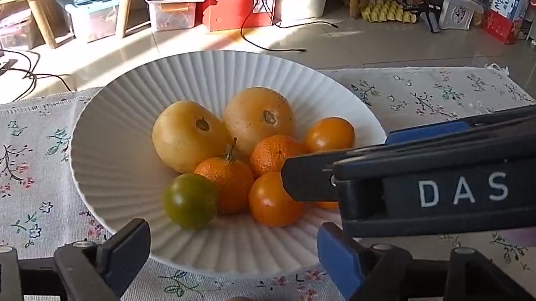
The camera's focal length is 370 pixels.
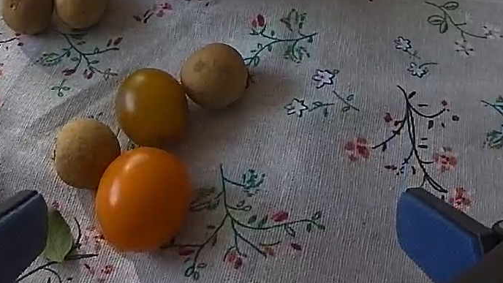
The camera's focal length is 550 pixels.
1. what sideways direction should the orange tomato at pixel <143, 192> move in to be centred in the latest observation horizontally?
Right.
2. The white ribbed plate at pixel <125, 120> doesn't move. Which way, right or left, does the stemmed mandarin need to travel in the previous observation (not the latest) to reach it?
Left.
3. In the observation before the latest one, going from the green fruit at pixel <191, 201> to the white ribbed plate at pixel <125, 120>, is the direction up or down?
Up.
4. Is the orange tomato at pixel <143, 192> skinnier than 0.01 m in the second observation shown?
Nope.
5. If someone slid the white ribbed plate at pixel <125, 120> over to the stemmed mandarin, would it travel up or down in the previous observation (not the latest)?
Down.
